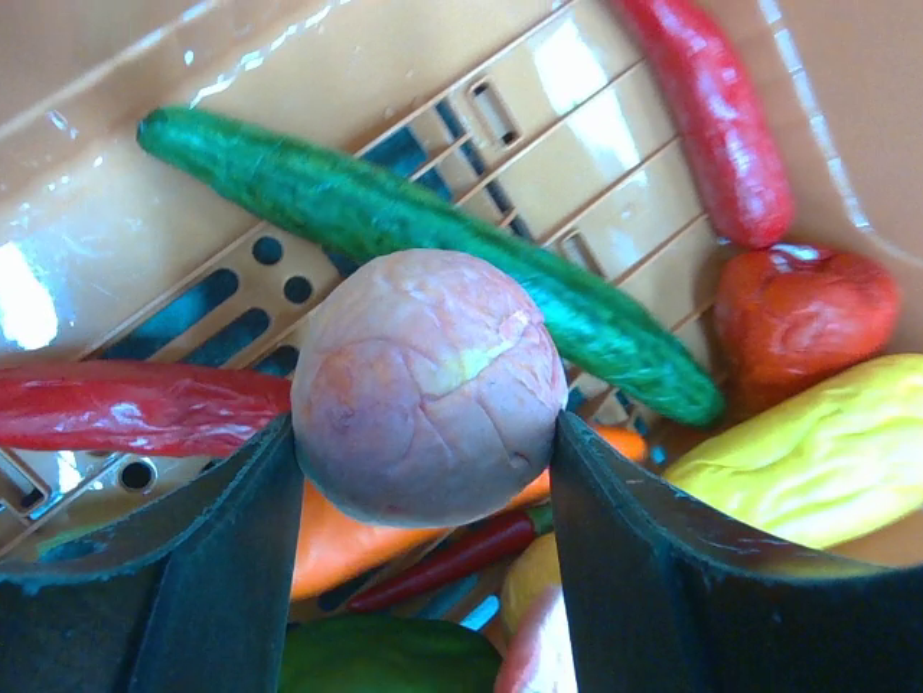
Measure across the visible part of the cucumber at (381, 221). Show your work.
Physical size: about 20.0 cm
Edge pixels: (155, 110), (715, 386)
Size in the image = sqrt((715 - 155)^2 + (386 - 110)^2) = 624 px
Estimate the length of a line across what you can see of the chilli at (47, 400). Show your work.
Physical size: about 2.2 cm
Edge pixels: (45, 365), (52, 449)
Size in the image = sqrt((52 - 45)^2 + (449 - 365)^2) = 84 px
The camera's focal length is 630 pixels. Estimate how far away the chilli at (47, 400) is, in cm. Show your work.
Depth = focal length * physical size / size in the image = 630 * 2.2 / 84 = 16.5 cm
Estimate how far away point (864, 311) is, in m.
0.208
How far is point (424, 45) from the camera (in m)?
0.206
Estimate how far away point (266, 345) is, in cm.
20.4
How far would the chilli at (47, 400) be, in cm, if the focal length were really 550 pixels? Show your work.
Depth = focal length * physical size / size in the image = 550 * 2.2 / 84 = 14.4 cm
